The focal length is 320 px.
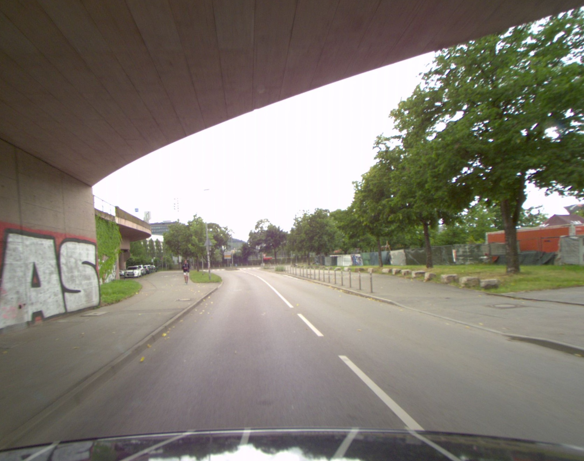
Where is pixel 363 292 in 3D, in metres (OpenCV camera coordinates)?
(3.16, 2.93, 15.06)

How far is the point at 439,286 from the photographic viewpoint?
15.7 metres

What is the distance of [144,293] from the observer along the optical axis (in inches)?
685

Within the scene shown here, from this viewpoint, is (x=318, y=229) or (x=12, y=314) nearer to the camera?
(x=12, y=314)

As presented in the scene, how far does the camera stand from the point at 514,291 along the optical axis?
12.2 m

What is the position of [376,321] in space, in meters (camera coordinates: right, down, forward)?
(2.19, 2.49, 8.79)

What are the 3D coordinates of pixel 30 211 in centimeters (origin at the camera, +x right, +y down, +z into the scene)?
(-677, -51, 745)

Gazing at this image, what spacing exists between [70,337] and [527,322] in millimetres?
10518

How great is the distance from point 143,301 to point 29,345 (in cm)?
744

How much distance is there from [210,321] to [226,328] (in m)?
1.03

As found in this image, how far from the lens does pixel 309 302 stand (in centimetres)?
1276

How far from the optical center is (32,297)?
23.3ft

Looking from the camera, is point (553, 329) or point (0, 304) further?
point (553, 329)

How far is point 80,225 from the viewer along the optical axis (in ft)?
32.5

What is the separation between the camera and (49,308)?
25.3 feet

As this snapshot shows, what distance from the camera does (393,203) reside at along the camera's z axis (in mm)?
18111

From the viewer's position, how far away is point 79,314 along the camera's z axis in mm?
9202

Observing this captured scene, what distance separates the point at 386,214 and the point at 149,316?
17094mm

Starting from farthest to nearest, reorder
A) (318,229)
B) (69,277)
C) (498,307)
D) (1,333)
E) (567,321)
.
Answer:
(318,229), (498,307), (69,277), (567,321), (1,333)

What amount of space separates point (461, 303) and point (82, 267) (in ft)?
41.5

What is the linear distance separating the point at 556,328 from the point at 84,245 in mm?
12909

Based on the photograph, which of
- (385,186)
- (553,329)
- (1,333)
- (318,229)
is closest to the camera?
(1,333)

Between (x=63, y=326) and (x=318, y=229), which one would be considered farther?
(x=318, y=229)
